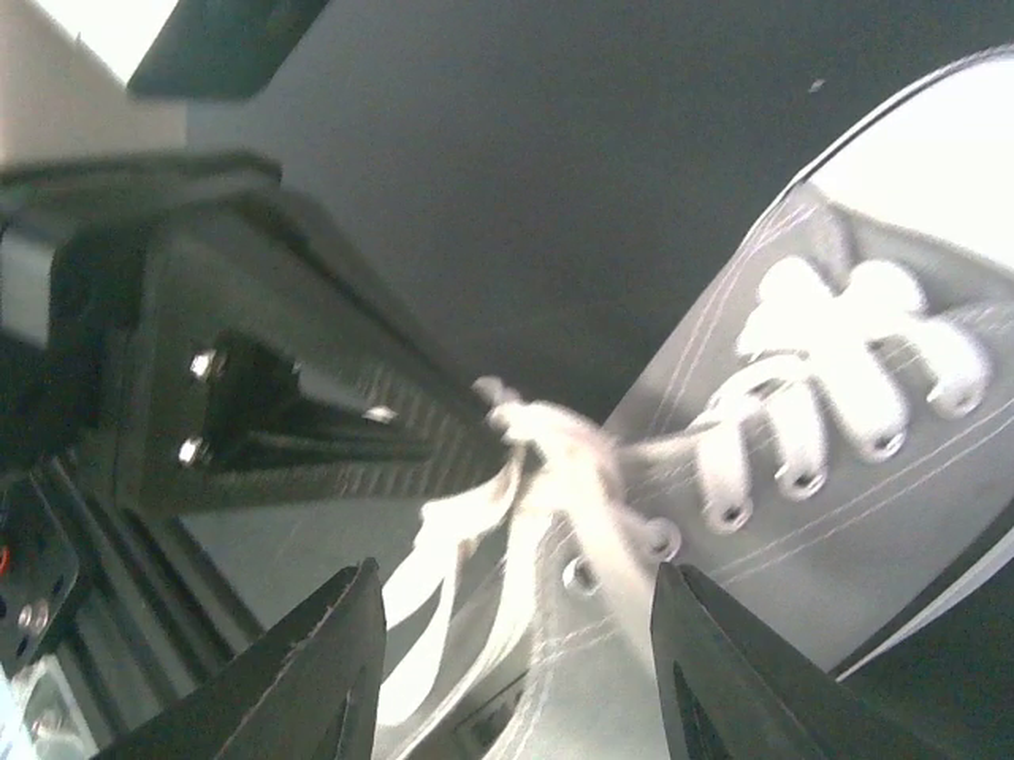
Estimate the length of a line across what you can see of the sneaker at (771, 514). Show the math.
Real span ≈ 8.1 cm
Opposite edges: (659, 352), (871, 658)
Span in the image = sqrt((871 - 659)^2 + (658 - 352)^2) = 372 px
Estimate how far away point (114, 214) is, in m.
0.10
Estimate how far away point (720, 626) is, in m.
0.07
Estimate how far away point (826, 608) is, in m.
0.13
